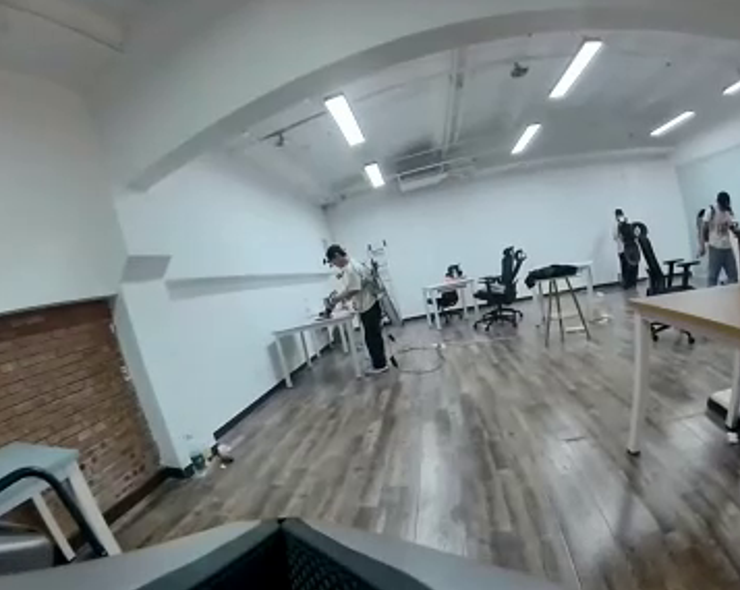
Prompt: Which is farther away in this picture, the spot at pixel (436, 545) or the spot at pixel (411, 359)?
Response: The spot at pixel (411, 359).

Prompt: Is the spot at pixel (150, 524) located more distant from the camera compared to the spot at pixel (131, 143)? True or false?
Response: False.

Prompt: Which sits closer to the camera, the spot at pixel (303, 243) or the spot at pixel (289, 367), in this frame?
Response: The spot at pixel (289, 367).

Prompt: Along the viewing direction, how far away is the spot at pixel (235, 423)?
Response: ~8.5 feet.

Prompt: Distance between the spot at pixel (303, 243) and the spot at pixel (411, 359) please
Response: ~9.5 feet.

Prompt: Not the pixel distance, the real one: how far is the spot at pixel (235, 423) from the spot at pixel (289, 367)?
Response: ~4.7 feet.

